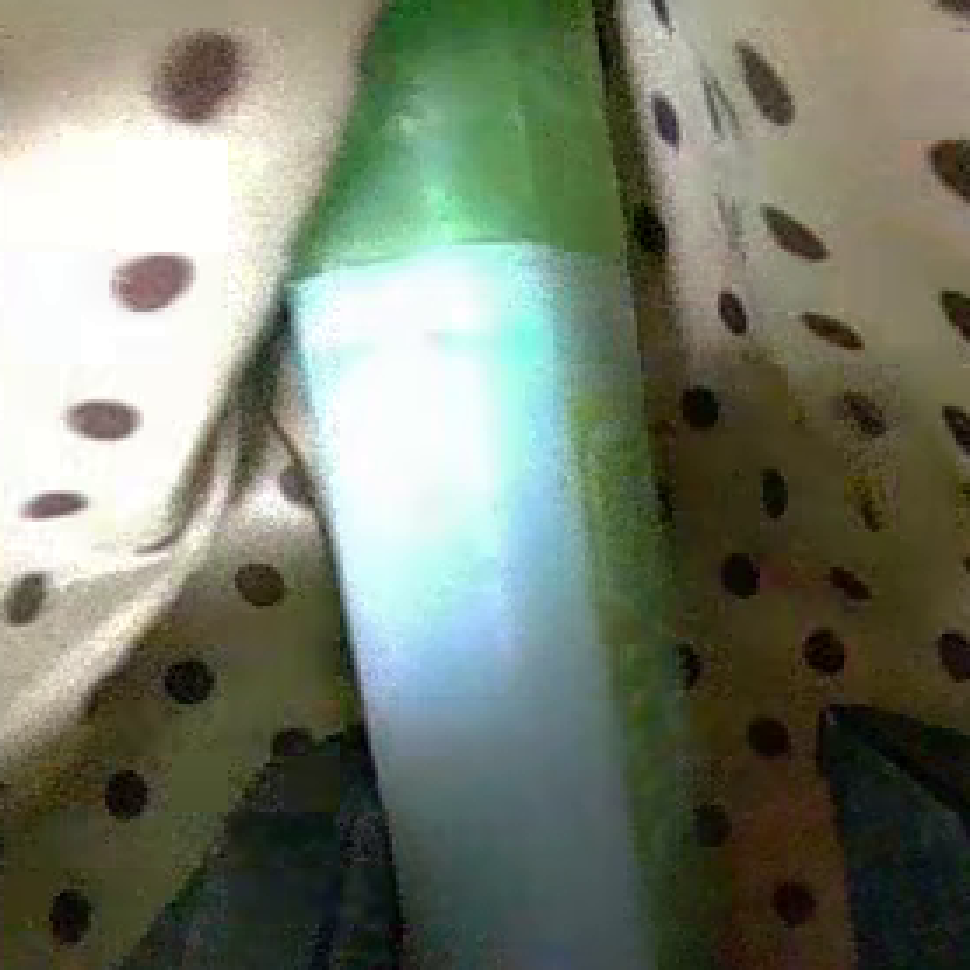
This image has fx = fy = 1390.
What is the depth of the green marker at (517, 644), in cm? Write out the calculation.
True size: about 2.0 cm
Endpoints: (354, 665), (670, 626)
Size in pixels = sqrt((670 - 354)^2 + (665 - 626)^2) = 318 px
Distance = focal length * true size / size in pixels = 1390 * 2.0 / 318 = 8.7 cm
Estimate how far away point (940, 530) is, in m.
0.10
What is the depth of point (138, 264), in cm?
7.3
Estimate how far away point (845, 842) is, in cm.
9.5
